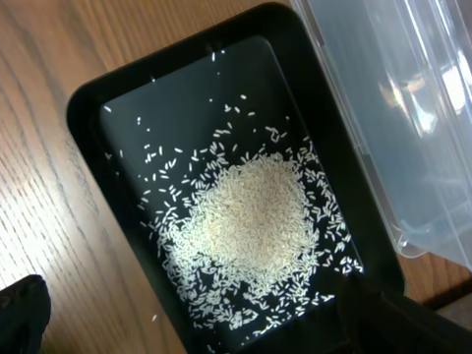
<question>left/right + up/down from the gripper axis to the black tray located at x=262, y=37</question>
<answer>5.9 centimetres to the right, then 6.0 centimetres up</answer>
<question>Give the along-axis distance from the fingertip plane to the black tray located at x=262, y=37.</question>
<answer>around 21.8 centimetres</answer>
